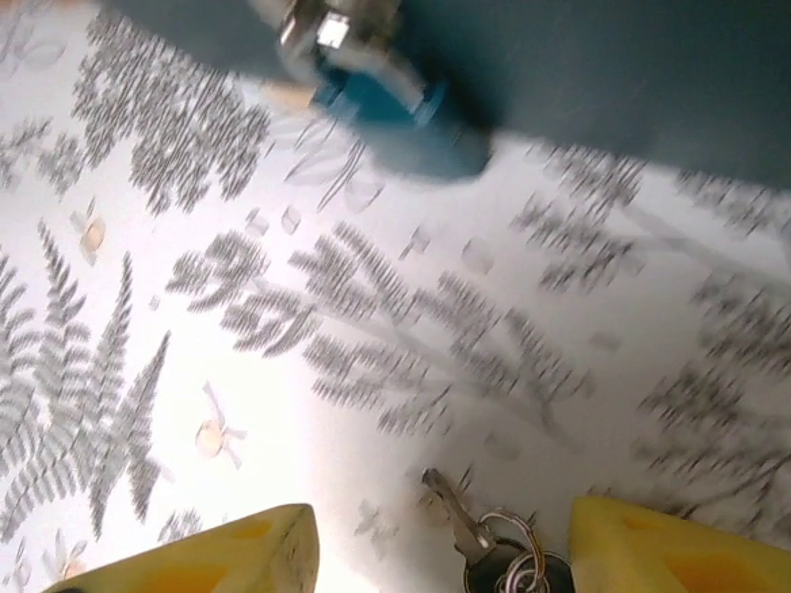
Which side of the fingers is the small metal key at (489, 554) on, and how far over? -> It comes to 0.009 meters to the right.
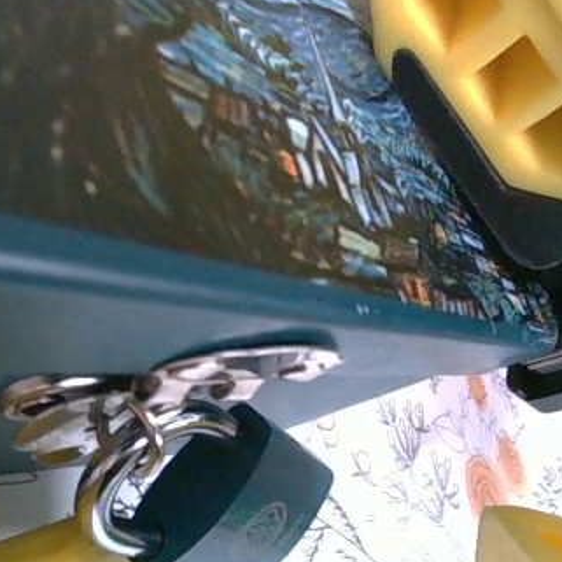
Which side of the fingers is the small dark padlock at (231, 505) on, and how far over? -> It comes to 0.009 meters to the left.
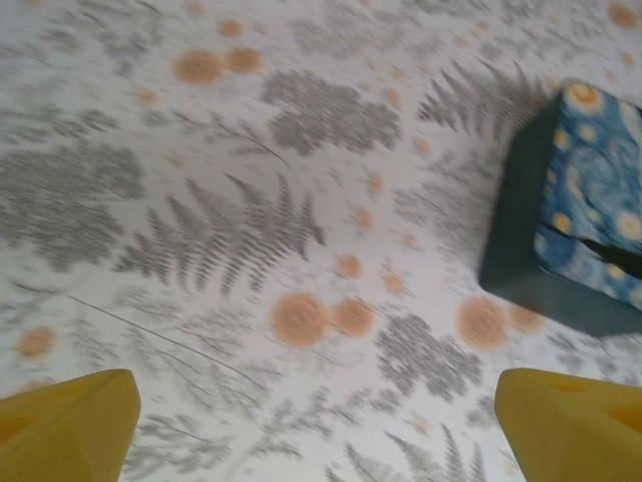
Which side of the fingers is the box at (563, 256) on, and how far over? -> It comes to 0.156 meters to the right.
